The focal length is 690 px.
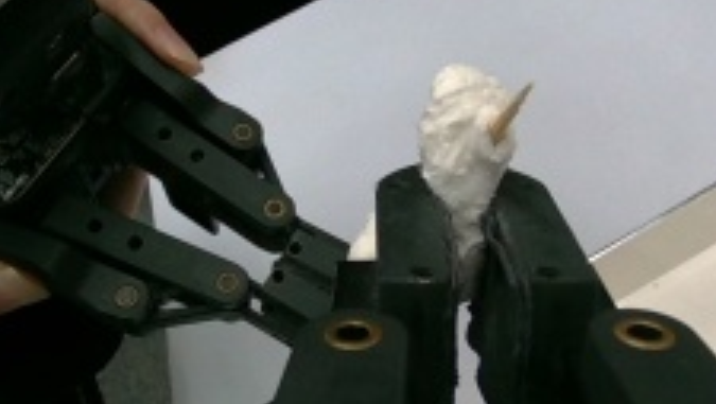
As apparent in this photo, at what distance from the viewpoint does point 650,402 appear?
60mm

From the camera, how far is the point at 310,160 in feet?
1.172

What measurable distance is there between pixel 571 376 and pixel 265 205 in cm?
11.4

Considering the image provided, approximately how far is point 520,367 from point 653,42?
273 millimetres

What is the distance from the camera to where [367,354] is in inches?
2.72

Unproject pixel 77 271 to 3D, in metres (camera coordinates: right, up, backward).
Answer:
(-0.068, -0.017, -0.172)

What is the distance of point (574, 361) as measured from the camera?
0.078 m

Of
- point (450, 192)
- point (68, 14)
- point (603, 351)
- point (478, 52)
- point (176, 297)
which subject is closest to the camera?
point (603, 351)

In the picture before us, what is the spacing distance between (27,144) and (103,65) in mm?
27

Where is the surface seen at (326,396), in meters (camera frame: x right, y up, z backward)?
(-0.003, -0.018, -0.063)

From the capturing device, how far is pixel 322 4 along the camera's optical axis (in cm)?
49.1

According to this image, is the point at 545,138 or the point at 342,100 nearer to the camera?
the point at 545,138

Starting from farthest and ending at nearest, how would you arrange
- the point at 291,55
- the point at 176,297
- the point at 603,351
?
the point at 291,55
the point at 176,297
the point at 603,351

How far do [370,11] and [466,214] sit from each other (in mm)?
369

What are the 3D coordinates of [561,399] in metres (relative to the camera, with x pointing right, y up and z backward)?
(0.024, -0.023, -0.081)

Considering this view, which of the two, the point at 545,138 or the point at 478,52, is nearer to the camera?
the point at 545,138

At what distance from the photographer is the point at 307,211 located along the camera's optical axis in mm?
328

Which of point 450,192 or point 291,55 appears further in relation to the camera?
point 291,55

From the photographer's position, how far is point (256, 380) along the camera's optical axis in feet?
0.882

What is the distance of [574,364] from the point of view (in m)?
0.078

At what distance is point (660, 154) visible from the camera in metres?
0.262
